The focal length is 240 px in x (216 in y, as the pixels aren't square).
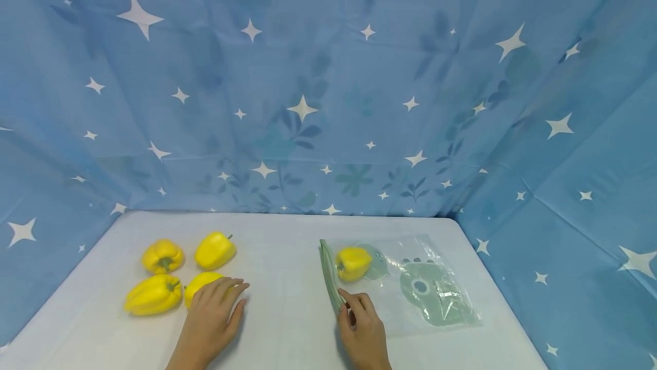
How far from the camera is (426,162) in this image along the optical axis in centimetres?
61.1

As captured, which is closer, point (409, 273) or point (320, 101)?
point (320, 101)

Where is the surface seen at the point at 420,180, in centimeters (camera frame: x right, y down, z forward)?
(26.7, -1.3, 66.9)

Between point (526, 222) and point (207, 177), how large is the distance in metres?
0.77

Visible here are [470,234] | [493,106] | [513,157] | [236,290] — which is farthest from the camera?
[470,234]

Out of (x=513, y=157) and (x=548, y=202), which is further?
(x=513, y=157)

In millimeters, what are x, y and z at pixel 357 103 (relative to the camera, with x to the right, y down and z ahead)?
(65, -181, 483)

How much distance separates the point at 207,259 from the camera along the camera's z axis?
0.56 metres

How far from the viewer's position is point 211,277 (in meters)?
0.50

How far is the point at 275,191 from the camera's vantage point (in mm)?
677

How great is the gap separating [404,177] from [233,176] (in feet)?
1.47

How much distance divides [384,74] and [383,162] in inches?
8.90

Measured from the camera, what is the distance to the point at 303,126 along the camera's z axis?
1.709ft

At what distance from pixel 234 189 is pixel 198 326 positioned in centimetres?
37.4

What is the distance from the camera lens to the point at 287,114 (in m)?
0.50

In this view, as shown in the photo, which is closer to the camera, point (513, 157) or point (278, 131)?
point (278, 131)

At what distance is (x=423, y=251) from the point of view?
2.139 ft

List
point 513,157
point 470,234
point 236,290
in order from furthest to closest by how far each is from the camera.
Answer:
point 470,234
point 513,157
point 236,290

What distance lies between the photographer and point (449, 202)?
0.74 m

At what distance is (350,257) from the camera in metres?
0.56

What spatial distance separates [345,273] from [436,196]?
1.226 feet

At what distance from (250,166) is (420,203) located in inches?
19.91

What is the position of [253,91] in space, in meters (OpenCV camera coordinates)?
(-0.135, -0.199, 0.461)
